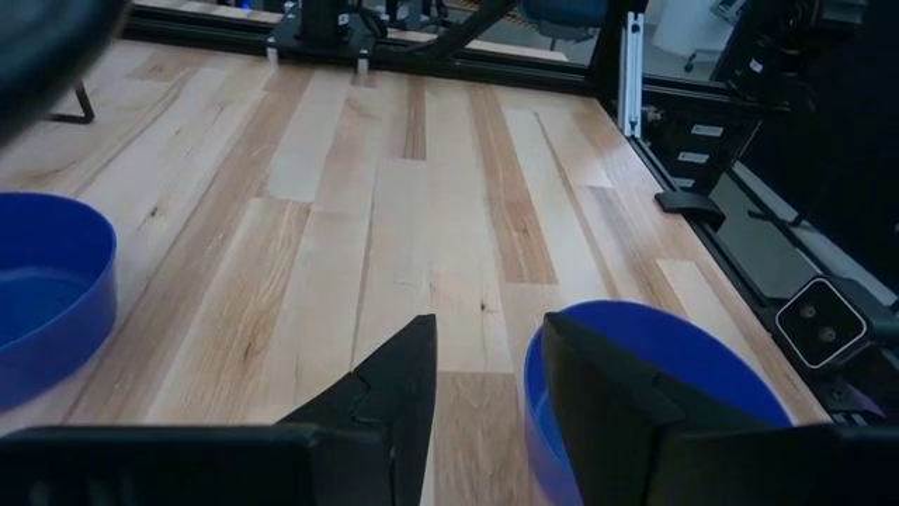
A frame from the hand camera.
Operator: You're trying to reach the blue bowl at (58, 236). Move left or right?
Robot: left
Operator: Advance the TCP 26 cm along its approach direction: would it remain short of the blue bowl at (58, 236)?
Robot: no
